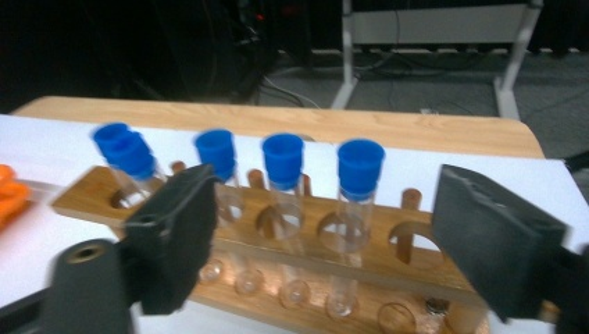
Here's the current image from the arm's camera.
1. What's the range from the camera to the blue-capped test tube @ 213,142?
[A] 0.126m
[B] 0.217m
A
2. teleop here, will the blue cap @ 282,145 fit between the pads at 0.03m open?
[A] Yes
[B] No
A
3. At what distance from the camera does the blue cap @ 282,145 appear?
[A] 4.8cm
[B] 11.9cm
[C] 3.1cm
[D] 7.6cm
B
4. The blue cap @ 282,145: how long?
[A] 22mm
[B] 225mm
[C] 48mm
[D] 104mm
A
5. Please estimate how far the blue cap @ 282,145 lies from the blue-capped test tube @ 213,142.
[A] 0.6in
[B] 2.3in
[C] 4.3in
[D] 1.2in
D
